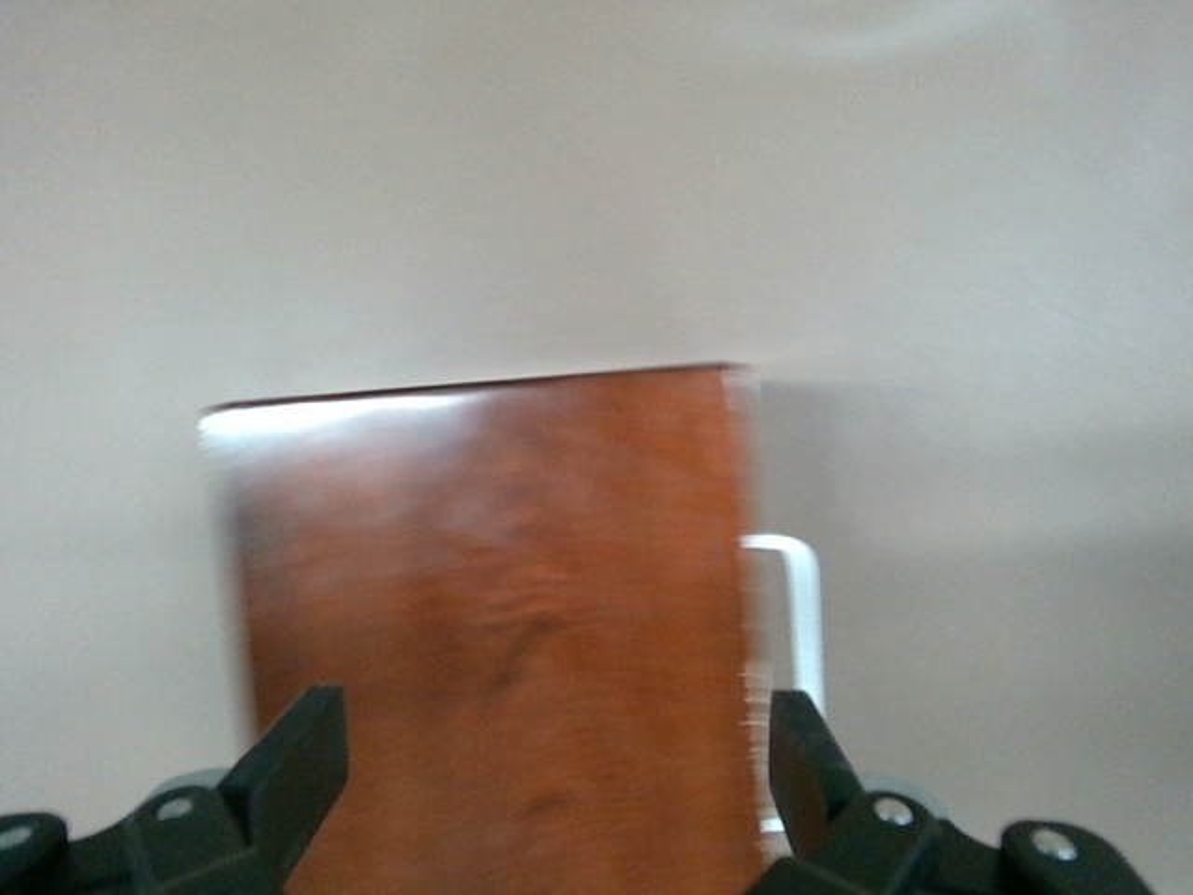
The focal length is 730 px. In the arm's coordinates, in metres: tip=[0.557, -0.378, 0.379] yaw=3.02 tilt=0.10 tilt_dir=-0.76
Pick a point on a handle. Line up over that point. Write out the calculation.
Handle: at (808, 619)
Going straight down, the gripper lands at: (611, 576)
Gap right in the image ≈ 0.133 m
Gap up in the image ≈ -0.075 m
Image right, in the arm's axes = (cos(yaw), sin(yaw)) = (cos(3.02), sin(3.02)) = (-0.993, 0.121)
Image up, in the arm's axes = (-sin(yaw), cos(yaw)) = (-0.121, -0.993)
Move = gap right · image right + gap up · image up = 0.133 · (-0.993, 0.121) + (-0.075) · (-0.121, -0.993) = (-0.123, 0.091) m
Goal = tip + move = (0.557, -0.378) + (-0.123, 0.091) = (0.434, -0.287) m
Distance to move = √((-0.123)² + 0.091²) = 0.153 m
Lined up to begin with (within 0.02 m)? 0.153 ≥ 0.02, so no
